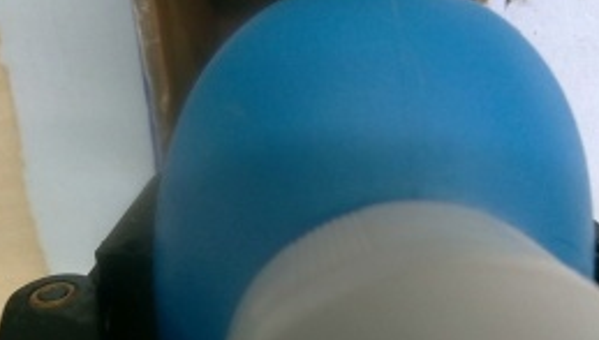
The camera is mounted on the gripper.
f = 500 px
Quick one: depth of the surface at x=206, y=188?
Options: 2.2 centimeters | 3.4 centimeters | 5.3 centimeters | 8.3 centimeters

8.3 centimeters

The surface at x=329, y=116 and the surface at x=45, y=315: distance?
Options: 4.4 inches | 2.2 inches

2.2 inches

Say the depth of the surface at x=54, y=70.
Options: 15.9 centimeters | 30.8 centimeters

30.8 centimeters

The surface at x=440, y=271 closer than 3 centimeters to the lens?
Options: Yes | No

No

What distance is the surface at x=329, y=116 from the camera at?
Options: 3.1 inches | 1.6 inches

3.1 inches

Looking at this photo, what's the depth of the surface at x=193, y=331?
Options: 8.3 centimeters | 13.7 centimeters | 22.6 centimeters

8.3 centimeters

